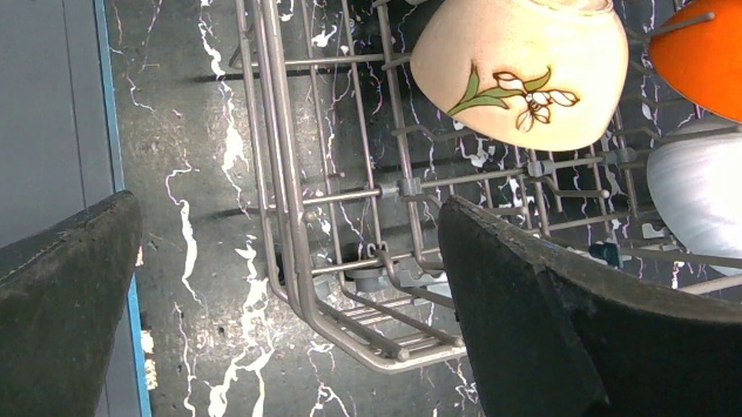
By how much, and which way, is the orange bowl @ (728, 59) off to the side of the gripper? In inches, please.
Roughly 10.3 inches right for the orange bowl @ (728, 59).
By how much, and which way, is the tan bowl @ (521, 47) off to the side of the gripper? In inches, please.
Roughly 4.4 inches right for the tan bowl @ (521, 47).
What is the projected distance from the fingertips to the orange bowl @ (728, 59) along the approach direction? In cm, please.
15.0 centimeters forward.
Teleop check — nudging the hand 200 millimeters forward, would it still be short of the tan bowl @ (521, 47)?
no
